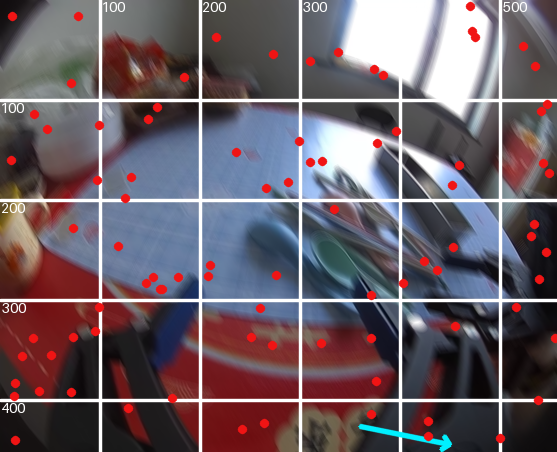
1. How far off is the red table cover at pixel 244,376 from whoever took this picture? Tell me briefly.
Its depth is about 12.6 cm.
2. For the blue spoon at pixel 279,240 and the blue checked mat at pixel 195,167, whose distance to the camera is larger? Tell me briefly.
It's the blue checked mat.
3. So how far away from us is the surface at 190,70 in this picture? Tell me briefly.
Roughly 39.0 cm from the viewpoint.
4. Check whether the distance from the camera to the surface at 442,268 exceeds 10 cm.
Yes.
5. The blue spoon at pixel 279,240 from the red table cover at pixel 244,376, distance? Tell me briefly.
The distance is about 12.7 cm.
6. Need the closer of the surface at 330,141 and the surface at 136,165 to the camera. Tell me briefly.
The surface at 136,165 is the nearer one.
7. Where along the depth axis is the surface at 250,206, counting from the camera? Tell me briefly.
About 25.6 cm.
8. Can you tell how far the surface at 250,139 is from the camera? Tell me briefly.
I'd estimate 39.6 cm.
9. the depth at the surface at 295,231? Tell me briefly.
Its depth is about 24.0 cm.
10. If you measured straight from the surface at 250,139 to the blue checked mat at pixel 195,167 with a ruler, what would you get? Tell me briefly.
approx 14.6 cm
